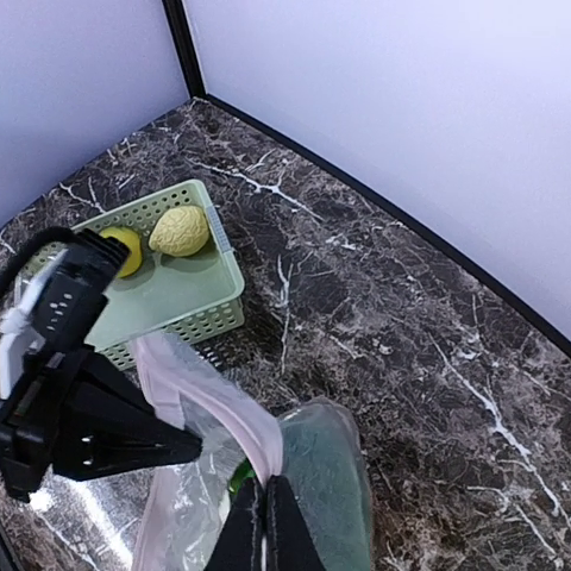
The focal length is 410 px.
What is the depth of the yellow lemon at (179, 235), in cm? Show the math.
Real size ~ 6.8 cm
Edges: (179, 206), (179, 256)
Apparent size = 256 - 206 = 50 px
Depth = focal length * real size / apparent size = 410 * 6.8 / 50 = 55.8 cm
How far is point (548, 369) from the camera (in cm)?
42.2
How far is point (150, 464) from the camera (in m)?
0.212
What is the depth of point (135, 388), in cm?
21.4
